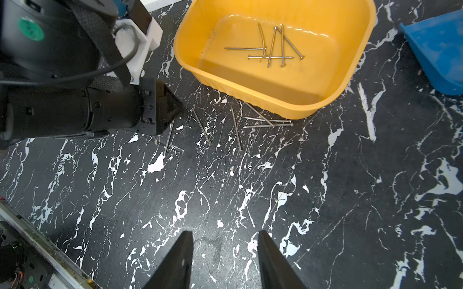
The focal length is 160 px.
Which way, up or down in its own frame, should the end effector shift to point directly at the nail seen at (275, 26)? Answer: up
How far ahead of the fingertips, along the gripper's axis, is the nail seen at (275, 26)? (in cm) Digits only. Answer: 27.2
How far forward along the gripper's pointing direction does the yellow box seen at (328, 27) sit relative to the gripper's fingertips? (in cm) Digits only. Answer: 22.9
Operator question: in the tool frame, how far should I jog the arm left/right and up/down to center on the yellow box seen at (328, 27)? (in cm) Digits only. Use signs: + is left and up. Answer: [-15.3, 12.8]
